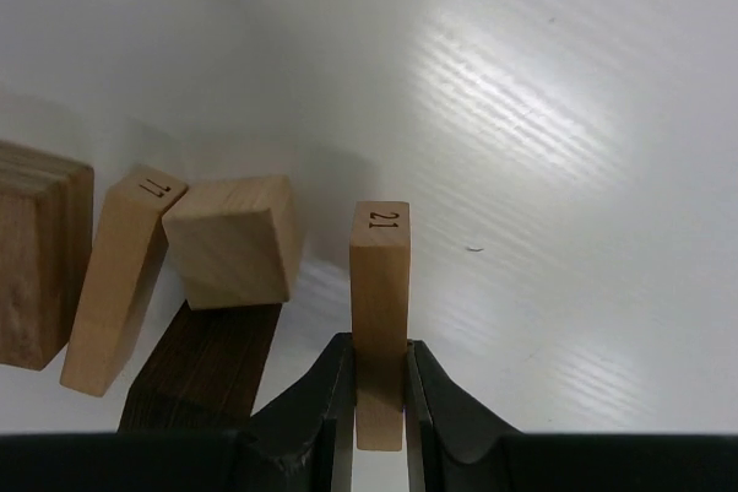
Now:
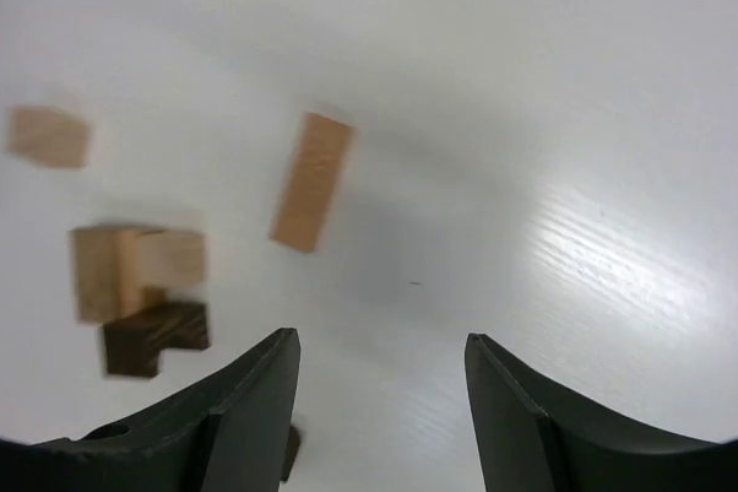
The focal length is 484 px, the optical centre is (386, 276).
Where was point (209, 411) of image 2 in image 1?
on the gripper
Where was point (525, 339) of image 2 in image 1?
[624, 313]
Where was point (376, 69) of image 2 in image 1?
out of view
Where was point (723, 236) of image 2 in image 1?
out of view
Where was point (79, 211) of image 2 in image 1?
out of view
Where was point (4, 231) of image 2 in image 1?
out of view
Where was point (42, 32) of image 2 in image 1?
out of view
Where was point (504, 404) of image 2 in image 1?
on the gripper
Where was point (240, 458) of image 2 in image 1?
on the gripper
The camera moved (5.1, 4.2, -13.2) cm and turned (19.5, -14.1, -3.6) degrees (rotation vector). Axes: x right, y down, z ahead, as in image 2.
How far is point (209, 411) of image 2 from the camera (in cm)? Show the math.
Same point in image 1: it moves with the camera, so can't triangulate
Depth ≈ 8.5 cm
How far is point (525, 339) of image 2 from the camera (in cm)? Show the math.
Same point in image 1: (624, 313)
Lens distortion: small
Corrected for the turn = (624, 313) rotated by (-19.5, 14.1, 3.6) degrees = (826, 541)
Disparity in x = 826 - 525 = 301 px
Pixels from centre = 826 - 386 = 440 px
Depth = (focal length * move right - pixels from centre * move ahead) / disparity = (484 * 5.1 - 440 * (-13.2)) / 301 = (2468.4 - (-5808)) / 301 = 8276.4 / 301 = 27.5 cm
